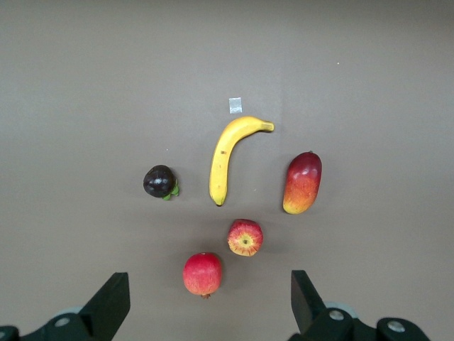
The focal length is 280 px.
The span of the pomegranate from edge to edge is 3.0 in.
